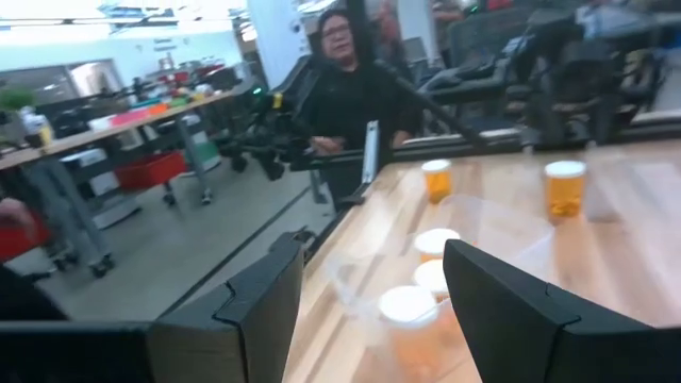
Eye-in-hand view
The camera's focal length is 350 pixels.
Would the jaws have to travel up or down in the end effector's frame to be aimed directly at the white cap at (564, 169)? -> Move the gripper down.
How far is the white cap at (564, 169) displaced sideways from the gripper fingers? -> I'd say 11.1in to the right.
